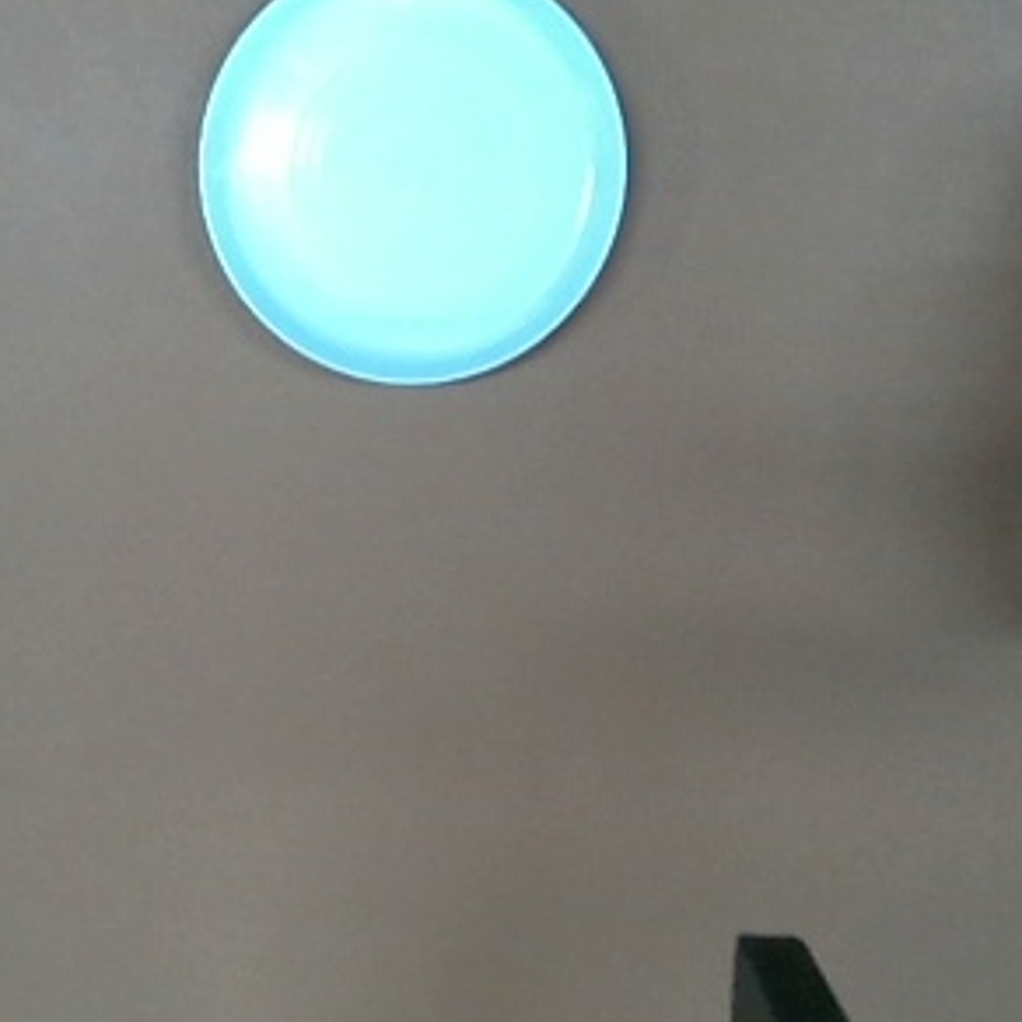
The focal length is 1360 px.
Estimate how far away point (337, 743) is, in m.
0.654
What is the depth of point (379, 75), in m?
0.592
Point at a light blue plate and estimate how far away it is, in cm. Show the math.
Location: (411, 124)
Edges: (201, 166), (624, 166)
Size in the image = 624 - 201 = 423 px
True size ~ 18.5 cm
Depth = focal length * true size / size in the image = 1360 * 18.5 / 423 = 59.5 cm
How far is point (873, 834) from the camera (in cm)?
65.4
